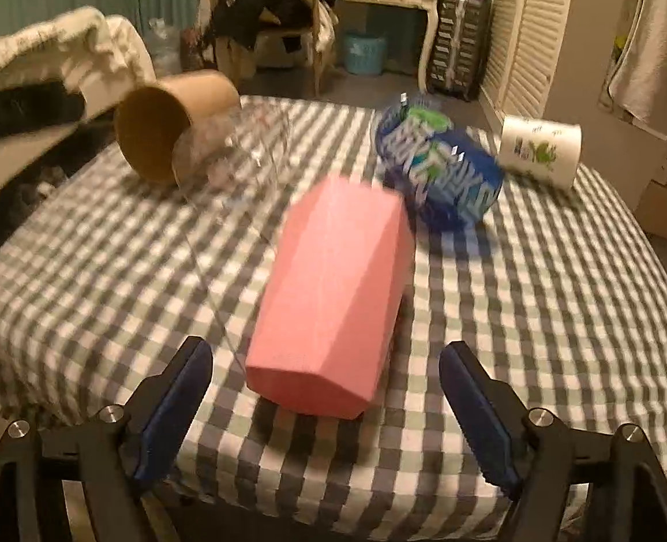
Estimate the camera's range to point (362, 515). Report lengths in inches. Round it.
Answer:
5 in
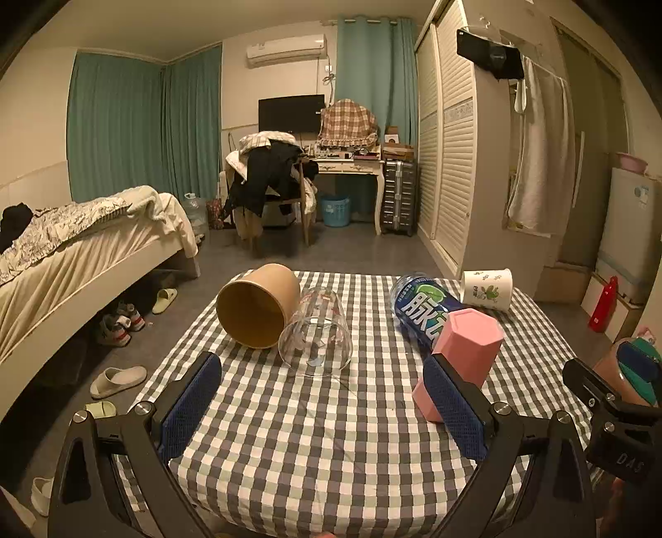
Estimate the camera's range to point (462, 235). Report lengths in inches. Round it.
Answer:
51 in
